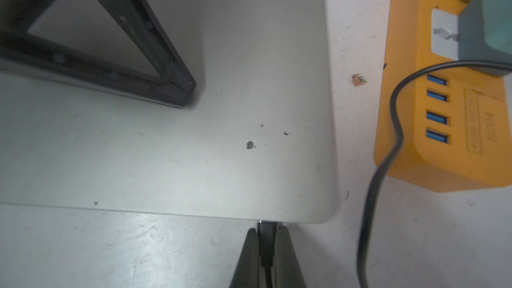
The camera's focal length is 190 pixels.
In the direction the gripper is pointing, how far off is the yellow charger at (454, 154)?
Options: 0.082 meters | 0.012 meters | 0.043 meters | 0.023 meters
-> 0.012 meters
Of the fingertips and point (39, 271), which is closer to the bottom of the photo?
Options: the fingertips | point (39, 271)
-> point (39, 271)
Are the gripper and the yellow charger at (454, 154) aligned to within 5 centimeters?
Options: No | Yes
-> No
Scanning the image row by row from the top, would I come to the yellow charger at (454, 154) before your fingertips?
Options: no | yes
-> yes
